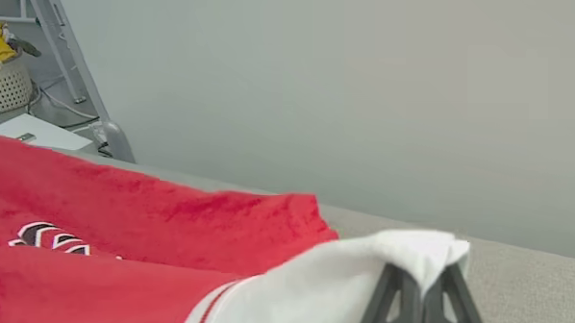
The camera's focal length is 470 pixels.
**Question:** What depth does the camera see the surface at (515, 184) at? Measure in centimetres.
**Answer:** 59.8

**Question:** What depth does the camera see the surface at (362, 158) at? Measure in centimetres.
**Answer:** 72.1

**Question:** What depth does the camera see the surface at (60, 101) at? Measure in centimetres.
**Answer:** 174.7

**Question:** What depth does the camera see the surface at (359, 149) at? Measure in centimetres.
**Answer:** 71.7

**Question:** What depth does the camera see the surface at (303, 61) at? Measure in centimetres.
**Answer:** 68.5

**Question:** What depth does the camera see the surface at (490, 75) at? Measure in centimetres.
**Answer:** 54.3

**Question:** Distance of the surface at (299, 99) relative to the surface at (490, 75)? Measure in centimetres.
**Answer:** 28.9

